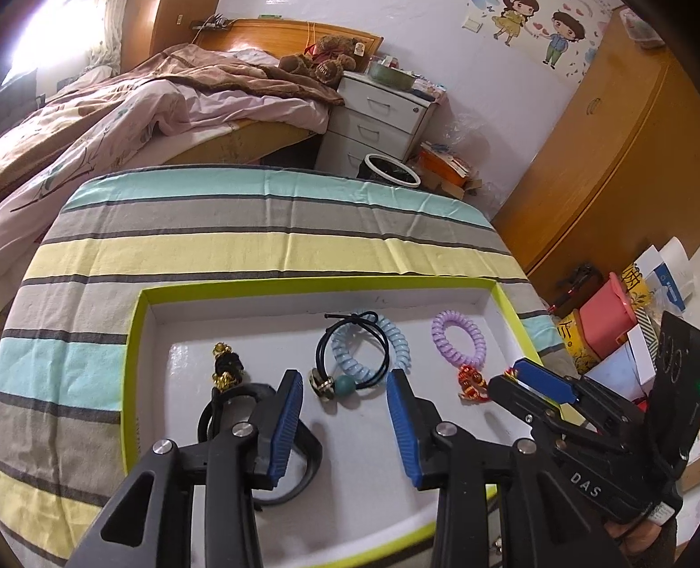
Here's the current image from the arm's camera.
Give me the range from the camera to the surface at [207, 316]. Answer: approximately 15.1 centimeters
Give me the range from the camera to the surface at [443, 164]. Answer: approximately 125.2 centimeters
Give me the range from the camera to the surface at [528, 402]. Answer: approximately 13.1 centimeters
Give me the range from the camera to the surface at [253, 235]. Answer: approximately 21.9 centimeters
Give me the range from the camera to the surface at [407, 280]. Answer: approximately 19.4 centimeters
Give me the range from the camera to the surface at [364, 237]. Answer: approximately 26.3 centimeters
